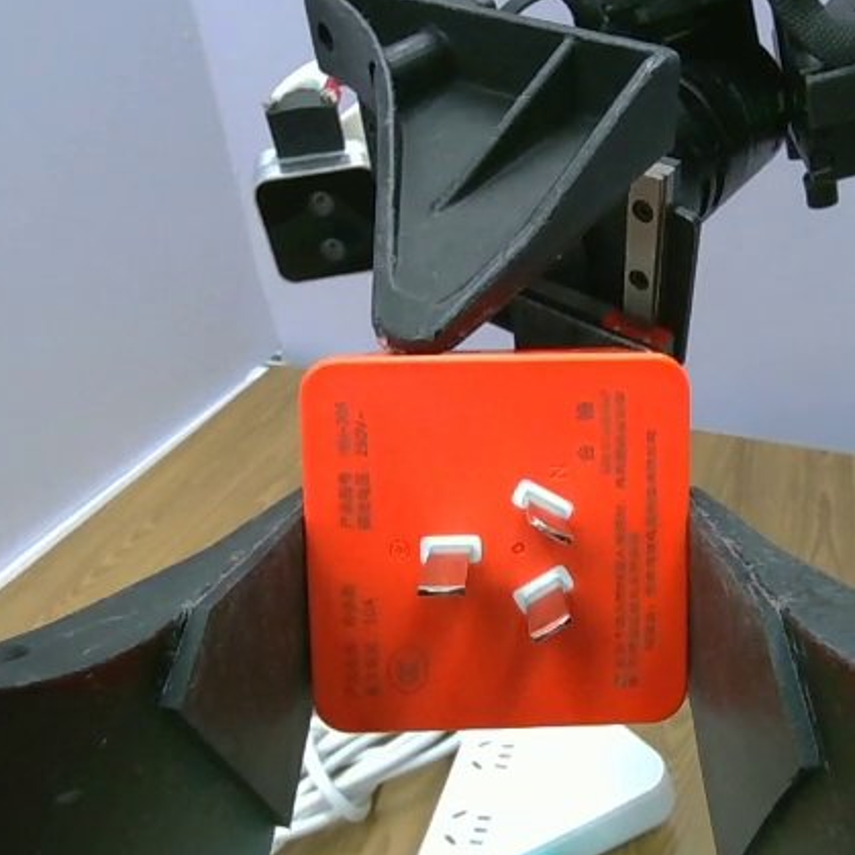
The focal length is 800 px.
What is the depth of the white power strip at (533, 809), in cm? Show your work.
Actual span ≈ 12.2 cm
Edges: (435, 813), (673, 804)
Apparent span = √((673 - 435)² + (813 - 804)²) = 238 px
Distance = focal length × actual span / apparent span = 800 × 12.2 / 238 = 41.0 cm
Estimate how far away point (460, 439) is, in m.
0.122
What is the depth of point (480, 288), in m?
0.136
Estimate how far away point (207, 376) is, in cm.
81.3
